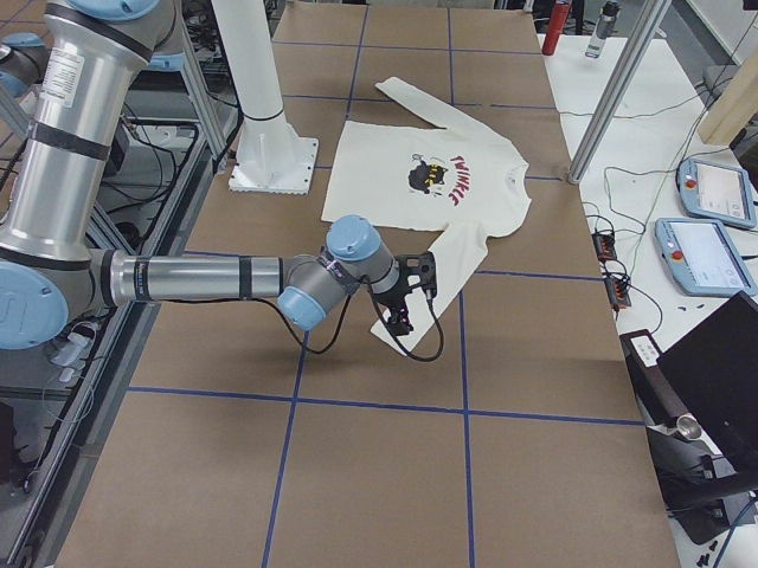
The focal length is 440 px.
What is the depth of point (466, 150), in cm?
153.8
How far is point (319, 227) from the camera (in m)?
1.33
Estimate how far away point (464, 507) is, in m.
0.90
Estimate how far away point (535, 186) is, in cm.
144.2
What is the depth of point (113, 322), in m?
1.95
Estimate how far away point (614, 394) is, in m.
1.03
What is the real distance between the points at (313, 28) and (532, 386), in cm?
187.3
